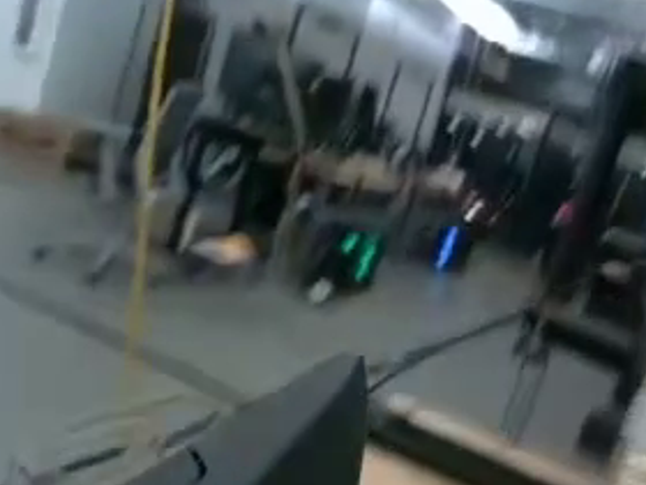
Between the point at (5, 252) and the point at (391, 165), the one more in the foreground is the point at (5, 252).
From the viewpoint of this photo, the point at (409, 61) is 17 ft away.
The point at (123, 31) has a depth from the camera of 19 ft.
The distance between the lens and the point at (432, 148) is 17 ft.
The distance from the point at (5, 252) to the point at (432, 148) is 9 ft.
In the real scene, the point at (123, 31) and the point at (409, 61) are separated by 7 ft, point to point.
